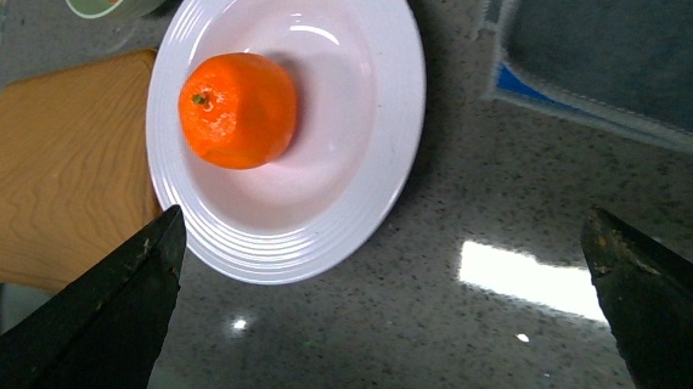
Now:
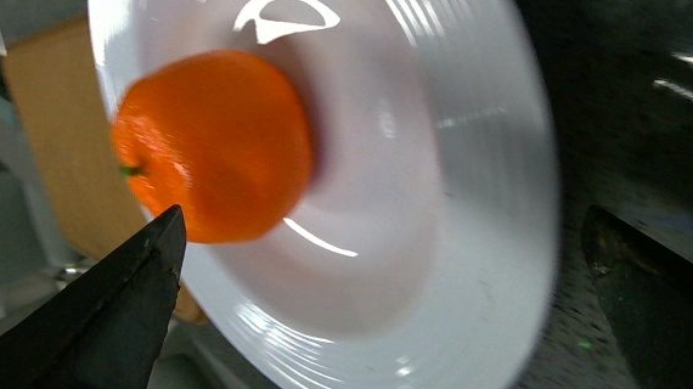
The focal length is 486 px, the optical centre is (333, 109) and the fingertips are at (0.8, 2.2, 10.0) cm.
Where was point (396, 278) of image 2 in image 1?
[339, 182]
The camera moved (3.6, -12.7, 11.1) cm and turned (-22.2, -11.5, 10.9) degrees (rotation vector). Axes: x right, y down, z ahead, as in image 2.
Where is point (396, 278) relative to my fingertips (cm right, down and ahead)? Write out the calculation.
In image 1: (339, 182)
Lens distortion: small
Corrected for the turn = (339, 182) rotated by (22.2, 11.5, -10.9) degrees = (436, -22)
Shift in y = -22 - 278 = -300 px
Pixels from centre = -22 - 109 = -131 px
Depth = (focal length × move down - pixels from centre × move ahead) / shift = (486 × (-12.7) - (-131) × 11.1) / (-300) = (-6172.2 - (-1454.1)) / (-300) = -4718.1 / (-300) = 15.7 cm
Right of the camera = (x - centre x) × depth / focal length = (396 - 333) × 15.7 / 486 = 2.0 cm
Down from the camera = (y - centre y) × depth / focal length = (278 - 109) × 15.7 / 486 = 5.5 cm
From the fingertips = (right, down, depth) - fingertips = (2.0, 5.5, 15.7) - (0.8, 2.2, 10.0) = (1.2, 3.3, 5.7) cm
Would the fingertips close on that exact spot? no
